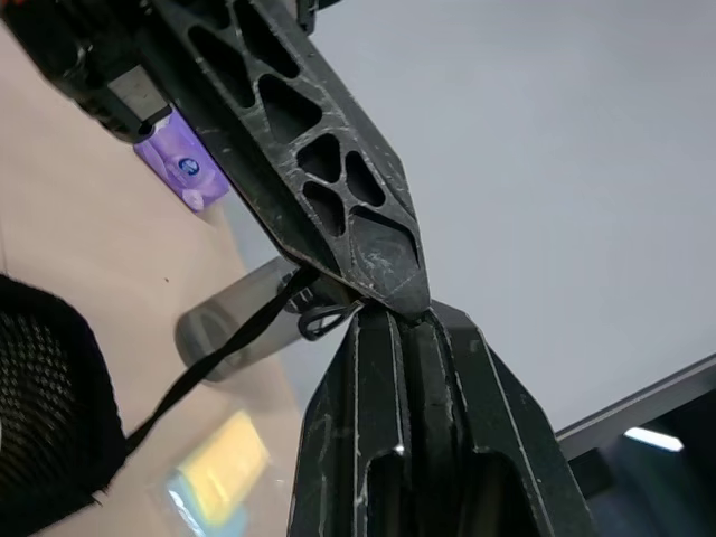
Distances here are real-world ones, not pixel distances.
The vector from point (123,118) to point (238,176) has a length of five centimetres.
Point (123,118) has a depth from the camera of eleven centimetres.
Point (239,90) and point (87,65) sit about four centimetres from each other.
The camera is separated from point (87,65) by nine centimetres.
